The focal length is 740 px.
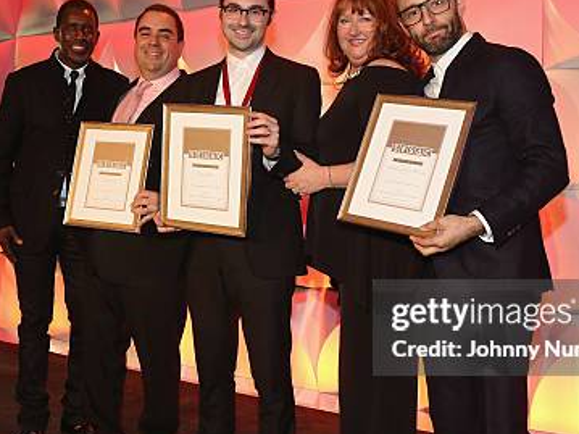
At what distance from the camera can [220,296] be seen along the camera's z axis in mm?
2365

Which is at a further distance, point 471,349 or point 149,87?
point 149,87

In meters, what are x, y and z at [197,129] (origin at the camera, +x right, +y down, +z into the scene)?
(-0.28, -0.26, 2.22)

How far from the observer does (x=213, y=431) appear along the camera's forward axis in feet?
8.18

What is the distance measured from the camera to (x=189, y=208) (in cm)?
223

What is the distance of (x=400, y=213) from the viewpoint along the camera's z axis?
5.93 ft

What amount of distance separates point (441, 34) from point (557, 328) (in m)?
2.02

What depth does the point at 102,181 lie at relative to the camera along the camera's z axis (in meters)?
2.62

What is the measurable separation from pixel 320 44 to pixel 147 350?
212 centimetres

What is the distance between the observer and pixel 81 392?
3186mm

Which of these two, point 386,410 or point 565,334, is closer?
point 386,410

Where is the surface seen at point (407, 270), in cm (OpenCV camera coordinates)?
(33, 15, 206)

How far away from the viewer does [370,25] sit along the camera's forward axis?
2124 millimetres

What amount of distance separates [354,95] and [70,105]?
146 cm

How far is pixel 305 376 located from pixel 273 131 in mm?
2342

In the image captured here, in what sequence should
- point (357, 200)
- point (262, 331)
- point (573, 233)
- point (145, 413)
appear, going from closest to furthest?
point (357, 200)
point (262, 331)
point (145, 413)
point (573, 233)

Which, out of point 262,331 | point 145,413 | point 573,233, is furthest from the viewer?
point 573,233

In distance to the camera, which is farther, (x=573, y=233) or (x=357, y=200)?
(x=573, y=233)

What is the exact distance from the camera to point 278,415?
2.30 m

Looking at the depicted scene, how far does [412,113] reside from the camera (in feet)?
6.03

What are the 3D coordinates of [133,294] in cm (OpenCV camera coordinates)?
(-57, 28, 268)

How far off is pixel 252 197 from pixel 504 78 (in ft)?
2.65

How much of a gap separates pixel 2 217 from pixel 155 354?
941 millimetres
